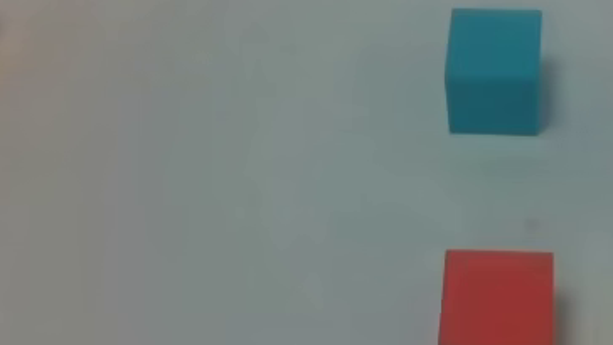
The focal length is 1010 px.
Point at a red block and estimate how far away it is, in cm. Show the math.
Position in the image: (495, 334)
Endpoints: (440, 323), (553, 323)
Size in the image = 553 - 440 = 113 px
Real size ≈ 4.0 cm
Depth = focal length · real size / size in the image = 1010 · 4.0 / 113 = 35.8 cm
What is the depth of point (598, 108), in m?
0.466
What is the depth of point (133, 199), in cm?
44.4
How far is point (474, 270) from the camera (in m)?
0.369
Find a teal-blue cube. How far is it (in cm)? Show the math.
Position in the image: (495, 44)
Endpoints: (491, 134), (495, 10)
Size in the image = √((495 - 491)² + (134 - 10)²) = 124 px
Real size ≈ 5.5 cm
Depth = focal length · real size / size in the image = 1010 · 5.5 / 124 = 44.8 cm
